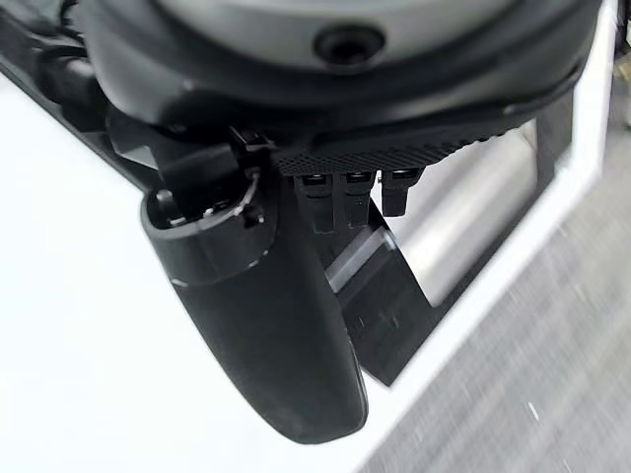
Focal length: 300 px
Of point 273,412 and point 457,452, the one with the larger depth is point 457,452.
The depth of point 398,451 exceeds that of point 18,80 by 35.4 centimetres.
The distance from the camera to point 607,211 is 55.4 centimetres.
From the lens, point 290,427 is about 9.1 centimetres away.
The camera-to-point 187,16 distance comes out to 3.8 centimetres.
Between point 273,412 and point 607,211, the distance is 74.0 centimetres.
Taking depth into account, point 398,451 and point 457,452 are 9.2 centimetres apart.
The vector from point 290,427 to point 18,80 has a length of 19.3 centimetres.
